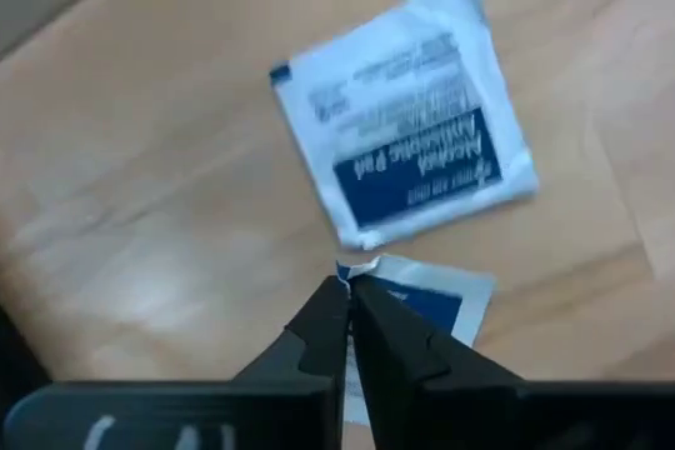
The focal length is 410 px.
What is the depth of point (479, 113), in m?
0.091
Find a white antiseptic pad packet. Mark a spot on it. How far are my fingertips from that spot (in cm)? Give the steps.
Where the fingertips would meet: at (352, 298), depth ≈ 11.0 cm
White antiseptic pad packet: at (394, 100), depth ≈ 9.2 cm
Forward = object depth − fingertip depth = 9.2 − 11.0 = -1.8 cm
Right of the fingertips ≈ 0.8 cm
Down from the fingertips ≈ -4.8 cm
Total distance = √(forward² + right² + down²) = √((-1.8)² + 0.8² + (-4.8)²) = 5.2 cm
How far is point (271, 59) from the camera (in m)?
0.093
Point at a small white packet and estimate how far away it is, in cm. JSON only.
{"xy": [446, 293], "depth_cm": 10.4}
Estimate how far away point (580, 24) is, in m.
0.084
